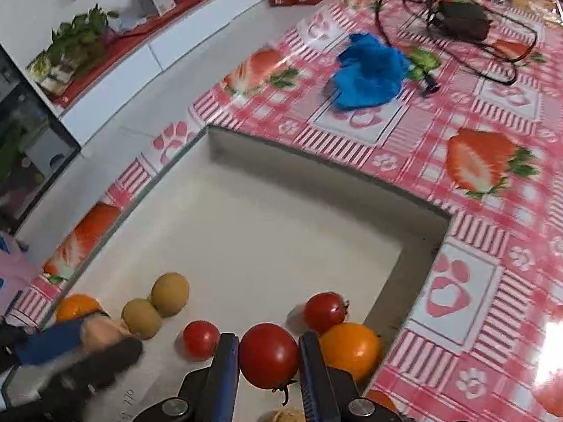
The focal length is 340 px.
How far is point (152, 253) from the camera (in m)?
0.26
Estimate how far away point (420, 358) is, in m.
0.18
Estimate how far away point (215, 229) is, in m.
0.25
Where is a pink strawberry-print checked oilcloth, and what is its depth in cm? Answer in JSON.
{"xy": [512, 221], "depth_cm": 19.9}
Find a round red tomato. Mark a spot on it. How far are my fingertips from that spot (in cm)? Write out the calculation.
Where the fingertips would meet: at (271, 349), depth ≈ 12.9 cm
Round red tomato: at (268, 355), depth ≈ 10.9 cm
Forward = object depth − fingertip depth = 10.9 − 12.9 = -2.0 cm
Right of the fingertips ≈ -0.1 cm
Down from the fingertips ≈ -0.3 cm
Distance = √(forward² + right² + down²) = √((-2.0)² + (-0.1)² + (-0.3)²) = 2.0 cm
